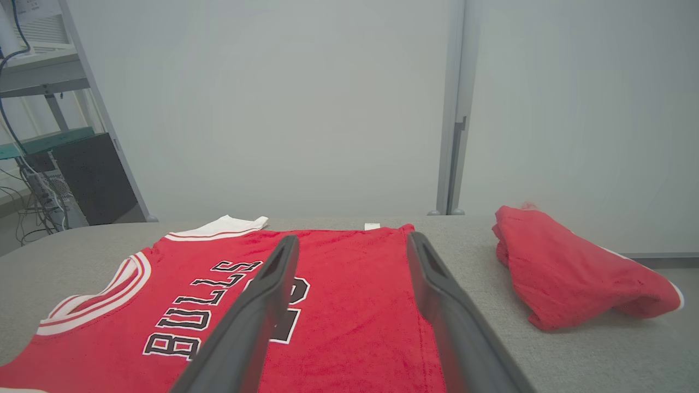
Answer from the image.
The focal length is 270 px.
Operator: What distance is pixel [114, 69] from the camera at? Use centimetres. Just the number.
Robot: 70.3
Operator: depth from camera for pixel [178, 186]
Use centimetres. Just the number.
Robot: 85.0
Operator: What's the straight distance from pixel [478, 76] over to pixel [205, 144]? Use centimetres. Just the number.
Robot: 74.5
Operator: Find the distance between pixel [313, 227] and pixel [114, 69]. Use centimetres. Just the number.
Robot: 74.3
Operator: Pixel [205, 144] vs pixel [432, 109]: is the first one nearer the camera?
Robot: no
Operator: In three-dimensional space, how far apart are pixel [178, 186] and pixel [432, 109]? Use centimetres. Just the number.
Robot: 78.9
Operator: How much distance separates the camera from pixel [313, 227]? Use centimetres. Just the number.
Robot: 47.5
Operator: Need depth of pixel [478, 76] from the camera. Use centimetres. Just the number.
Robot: 63.0
